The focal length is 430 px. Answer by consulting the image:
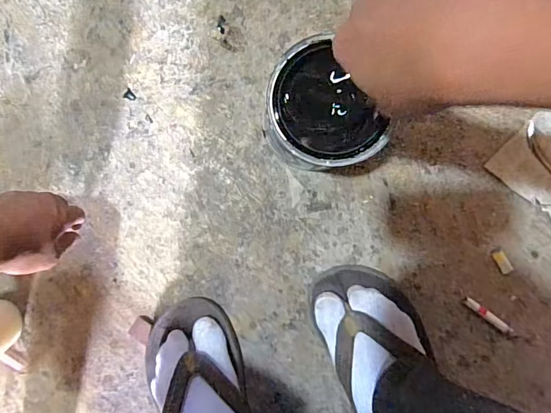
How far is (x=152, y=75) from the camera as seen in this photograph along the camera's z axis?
0.472 m

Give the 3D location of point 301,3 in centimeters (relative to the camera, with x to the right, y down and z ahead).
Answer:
(2.7, -23.1, 47.7)

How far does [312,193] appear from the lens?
1.600ft

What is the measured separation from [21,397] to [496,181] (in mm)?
582

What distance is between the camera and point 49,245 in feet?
1.198

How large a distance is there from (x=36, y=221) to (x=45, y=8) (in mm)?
284

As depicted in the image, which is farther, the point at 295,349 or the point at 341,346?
the point at 295,349

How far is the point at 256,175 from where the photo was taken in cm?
48.4

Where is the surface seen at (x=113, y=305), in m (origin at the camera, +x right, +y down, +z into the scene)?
(-0.188, 0.112, 0.481)

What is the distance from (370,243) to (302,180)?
10.1cm

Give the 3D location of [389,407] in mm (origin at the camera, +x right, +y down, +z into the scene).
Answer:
(90, 165, 384)

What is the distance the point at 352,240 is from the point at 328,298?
0.233 ft

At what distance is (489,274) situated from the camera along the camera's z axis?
0.497 meters

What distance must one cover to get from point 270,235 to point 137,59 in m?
0.253

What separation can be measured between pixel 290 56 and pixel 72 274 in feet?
1.124

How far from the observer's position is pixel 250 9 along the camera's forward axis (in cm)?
47.4

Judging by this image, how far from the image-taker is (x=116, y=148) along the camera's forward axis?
1.555ft

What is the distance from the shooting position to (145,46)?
469 mm

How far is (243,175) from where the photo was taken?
483 millimetres
